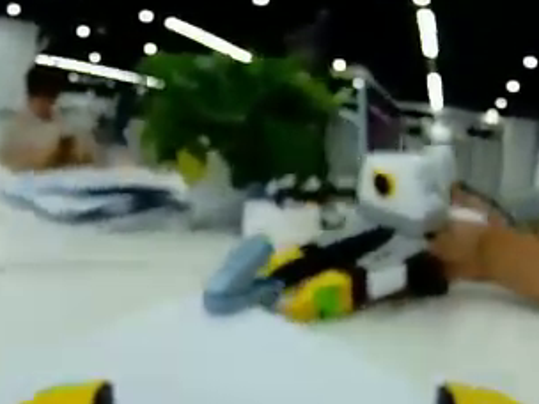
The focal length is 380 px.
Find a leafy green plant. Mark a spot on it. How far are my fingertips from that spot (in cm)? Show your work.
Where the fingertips would meet: at (279, 361), depth ≈ 12.4 cm
Leafy green plant: at (263, 112), depth ≈ 48.8 cm
Forward = object depth − fingertip depth = 48.8 − 12.4 = 36.4 cm
Right of the fingertips ≈ -2.8 cm
Down from the fingertips ≈ -18.7 cm
Straight-line distance = √(forward² + right² + down²) = √(36.4² + (-2.8)² + (-18.7)²) = 41.0 cm
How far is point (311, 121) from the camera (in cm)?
55.3
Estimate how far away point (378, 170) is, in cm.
33.0
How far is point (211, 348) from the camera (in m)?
0.216
